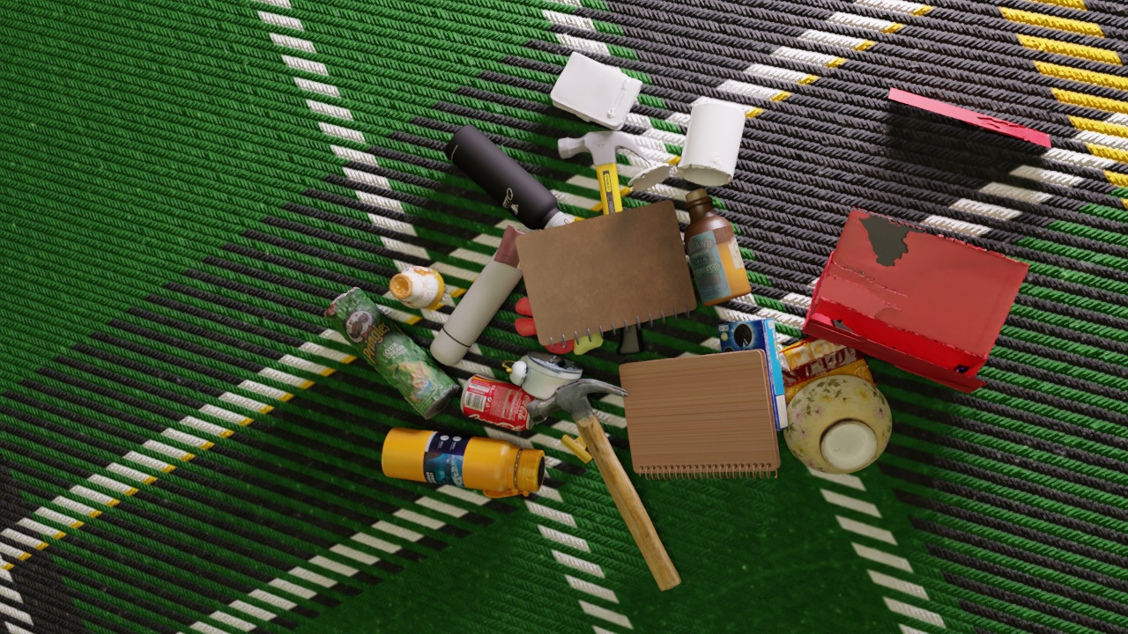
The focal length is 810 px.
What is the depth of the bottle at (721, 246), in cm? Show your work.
Edge pixels: (694, 189), (727, 301)
Physical size across the line of sight ≈ 16.0 cm
Apparent size = sqrt((727 - 694)^2 + (301 - 189)^2) = 117 px
Depth = focal length * physical size / apparent size = 810 * 16.0 / 117 = 110.8 cm
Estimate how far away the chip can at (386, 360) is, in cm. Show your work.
Edge pixels: (336, 298), (446, 406)
Physical size across the line of sight ≈ 23.2 cm
Apparent size = sqrt((446 - 336)^2 + (406 - 298)^2) = 154 px
Depth = focal length * physical size / apparent size = 810 * 23.2 / 154 = 122.0 cm
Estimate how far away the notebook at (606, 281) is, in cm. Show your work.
Edge pixels: (525, 291), (685, 253)
Physical size across the line of sight ≈ 22.9 cm
Apparent size = sqrt((685 - 525)^2 + (291 - 253)^2) = 164 px
Depth = focal length * physical size / apparent size = 810 * 22.9 / 164 = 113.1 cm
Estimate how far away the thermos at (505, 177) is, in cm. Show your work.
Edge pixels: (454, 133), (560, 225)
Physical size across the line of sight ≈ 20.3 cm
Apparent size = sqrt((560 - 454)^2 + (225 - 133)^2) = 140 px
Depth = focal length * physical size / apparent size = 810 * 20.3 / 140 = 117.5 cm
